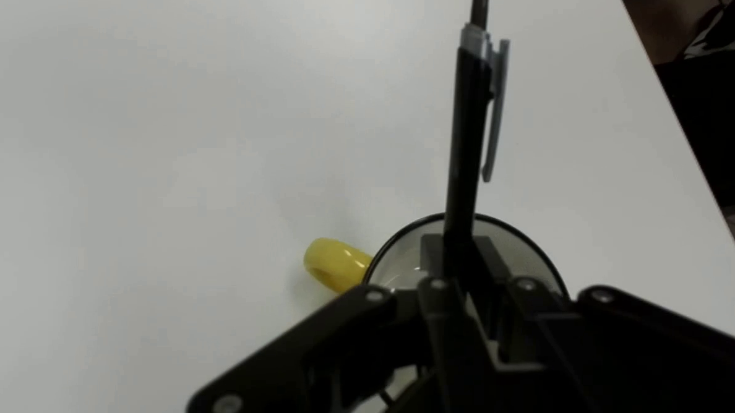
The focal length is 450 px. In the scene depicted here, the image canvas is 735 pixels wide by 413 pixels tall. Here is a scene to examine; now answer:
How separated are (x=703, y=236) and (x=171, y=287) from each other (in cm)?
35.1

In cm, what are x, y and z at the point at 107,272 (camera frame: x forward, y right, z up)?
(27.0, -15.3, -3.9)

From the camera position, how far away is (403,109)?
12.58 inches

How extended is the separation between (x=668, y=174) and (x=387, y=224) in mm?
207

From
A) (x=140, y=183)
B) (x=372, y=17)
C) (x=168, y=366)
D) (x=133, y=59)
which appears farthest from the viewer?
(x=372, y=17)

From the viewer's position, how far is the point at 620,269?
0.296 meters

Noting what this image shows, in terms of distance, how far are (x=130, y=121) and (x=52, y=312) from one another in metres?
0.125

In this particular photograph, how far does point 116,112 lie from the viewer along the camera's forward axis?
302 mm

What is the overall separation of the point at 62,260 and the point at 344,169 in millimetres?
176

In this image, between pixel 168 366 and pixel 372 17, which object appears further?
pixel 372 17

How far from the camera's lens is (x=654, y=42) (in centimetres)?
132.4

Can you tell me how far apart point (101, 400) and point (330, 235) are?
155 mm

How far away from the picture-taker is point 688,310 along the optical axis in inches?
11.48

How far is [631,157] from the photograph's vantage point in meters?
0.322

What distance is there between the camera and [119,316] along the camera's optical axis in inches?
10.36

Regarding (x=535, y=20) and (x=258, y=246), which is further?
(x=535, y=20)

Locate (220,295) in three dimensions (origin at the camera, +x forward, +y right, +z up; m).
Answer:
(0.271, -0.087, -0.053)

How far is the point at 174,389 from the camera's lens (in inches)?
9.99

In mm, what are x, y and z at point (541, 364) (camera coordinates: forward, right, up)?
(98, 38, -35)

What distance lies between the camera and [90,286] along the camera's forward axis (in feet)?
0.877

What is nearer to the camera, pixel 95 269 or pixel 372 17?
pixel 95 269

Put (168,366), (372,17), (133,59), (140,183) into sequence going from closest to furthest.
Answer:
(168,366) < (140,183) < (133,59) < (372,17)
